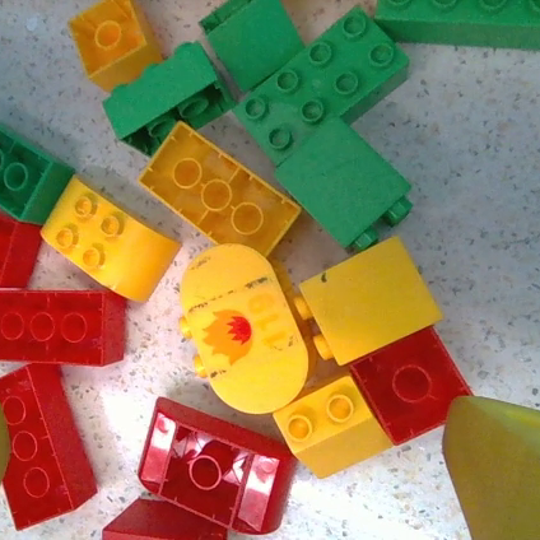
So how far away from us is the dark red brick near (214, 462) in this picture?
(a) 11.2 cm
(b) 6.5 cm
(c) 3.8 cm
(d) 19.1 cm
d

Sideways and up-down adjustment to point the claw at the dark red brick near (214, 462)?
(a) left: 0.3 cm, then down: 8.9 cm
(b) left: 0.3 cm, then up: 8.9 cm
a

